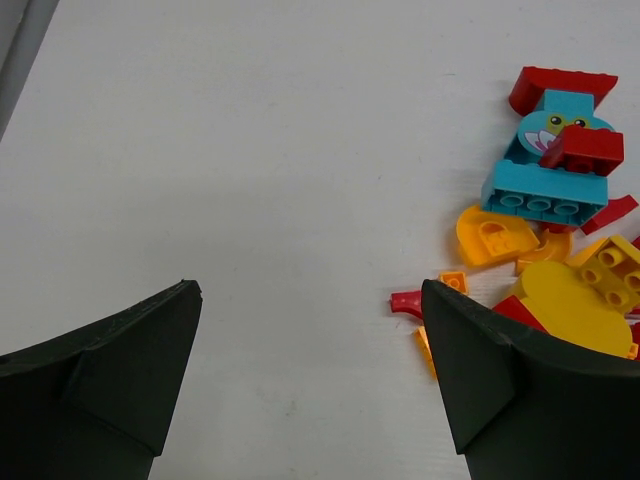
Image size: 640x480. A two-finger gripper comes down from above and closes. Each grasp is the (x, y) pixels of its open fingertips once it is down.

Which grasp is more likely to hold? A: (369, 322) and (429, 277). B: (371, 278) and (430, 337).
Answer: A

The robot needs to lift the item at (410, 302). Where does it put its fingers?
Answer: [[374, 293], [433, 318]]

